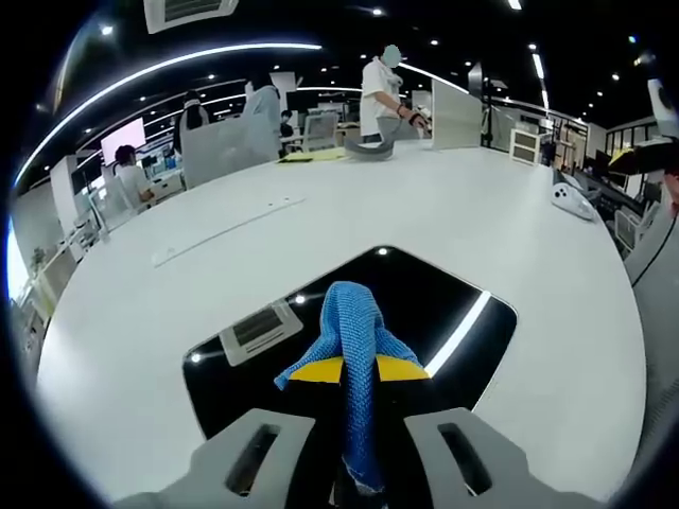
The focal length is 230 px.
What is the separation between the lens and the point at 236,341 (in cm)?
14.2

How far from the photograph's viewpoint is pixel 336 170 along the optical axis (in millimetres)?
587

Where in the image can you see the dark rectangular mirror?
(424, 297)

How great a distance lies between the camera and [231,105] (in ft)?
14.782

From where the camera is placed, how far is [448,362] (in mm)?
123

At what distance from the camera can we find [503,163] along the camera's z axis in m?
0.763

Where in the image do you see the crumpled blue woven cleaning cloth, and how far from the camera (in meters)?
(350, 341), 0.110 meters

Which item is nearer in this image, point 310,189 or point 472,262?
point 472,262

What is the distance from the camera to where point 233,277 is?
215mm

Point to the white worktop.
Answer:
(158,318)

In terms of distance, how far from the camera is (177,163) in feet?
11.916

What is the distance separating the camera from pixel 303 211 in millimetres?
344

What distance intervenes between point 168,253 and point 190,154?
29.46 inches

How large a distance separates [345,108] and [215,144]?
559.6cm

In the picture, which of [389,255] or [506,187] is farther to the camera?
[506,187]

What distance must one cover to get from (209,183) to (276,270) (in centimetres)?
72.2

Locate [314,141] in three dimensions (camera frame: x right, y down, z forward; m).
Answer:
(-0.440, -1.372, 2.330)

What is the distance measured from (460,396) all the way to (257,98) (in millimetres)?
2317

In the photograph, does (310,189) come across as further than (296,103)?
No

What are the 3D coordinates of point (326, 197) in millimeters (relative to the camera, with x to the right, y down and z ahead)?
(-47, -111, 391)
